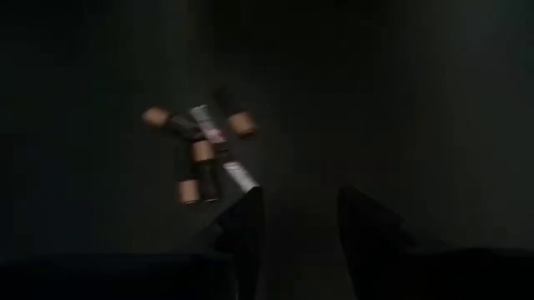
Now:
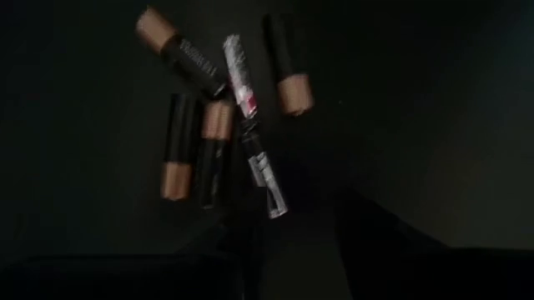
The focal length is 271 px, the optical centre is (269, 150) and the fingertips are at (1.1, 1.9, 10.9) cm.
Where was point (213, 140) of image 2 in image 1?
[202, 161]
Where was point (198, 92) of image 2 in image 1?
[187, 140]
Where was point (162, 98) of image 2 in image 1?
[168, 151]
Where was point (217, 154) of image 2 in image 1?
[207, 169]
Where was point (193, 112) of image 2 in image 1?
[188, 152]
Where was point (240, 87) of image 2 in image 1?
[211, 129]
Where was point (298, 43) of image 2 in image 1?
[236, 98]
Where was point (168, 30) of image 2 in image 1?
[164, 114]
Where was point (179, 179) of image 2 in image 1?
[190, 189]
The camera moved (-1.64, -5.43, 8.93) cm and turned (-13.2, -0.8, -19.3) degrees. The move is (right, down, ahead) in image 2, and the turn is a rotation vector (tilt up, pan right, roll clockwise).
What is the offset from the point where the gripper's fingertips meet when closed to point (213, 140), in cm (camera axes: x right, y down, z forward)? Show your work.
In image 1: (202, 161)
Lens distortion: small
Corrected for the turn = (202, 161) rotated by (13.2, 0.8, 19.3) degrees = (215, 76)
Parallax in y = 76 - 140 = -64 px
Pixels from centre = 76 - 150 = -74 px
Depth = (focal length * move down - pixels from centre * move ahead) / parallax = (271 * (-5.43) - (-74) * 8.93) / (-64) = (-1471.53 - (-660.82)) / (-64) = -810.71 / (-64) = 12.7 cm
Right of the camera = (x - centre x) * depth / focal length = (213 - 269) * 12.7 / 271 = -2.6 cm
Down from the camera = (y - centre y) * depth / focal length = (140 - 150) * 12.7 / 271 = -0.5 cm
Offset = (right, down, depth) - fingertips = (-2.6, -0.5, 12.7) - (1.1, 1.9, 10.9) = (-3.7, -2.4, 1.8) cm
Between the fingers? no
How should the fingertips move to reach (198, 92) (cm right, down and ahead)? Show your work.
In image 1: (187, 140)
Lens distortion: small
Corrected for the turn = (187, 140) rotated by (13.2, 0.8, 19.3) degrees = (206, 50)
Parallax in y = 50 - 92 = -42 px
Pixels from centre = 50 - 150 = -100 px
Depth = (focal length * move down - pixels from centre * move ahead) / parallax = (271 * (-5.43) - (-100) * 8.93) / (-42) = (-1471.53 - (-893)) / (-42) = -578.53 / (-42) = 13.8 cm
Right of the camera = (x - centre x) * depth / focal length = (198 - 269) * 13.8 / 271 = -3.6 cm
Down from the camera = (y - centre y) * depth / focal length = (92 - 150) * 13.8 / 271 = -3.0 cm
Offset = (right, down, depth) - fingertips = (-3.6, -3.0, 13.8) - (1.1, 1.9, 10.9) = (-4.7, -4.9, 2.9) cm
Between the fingers? no
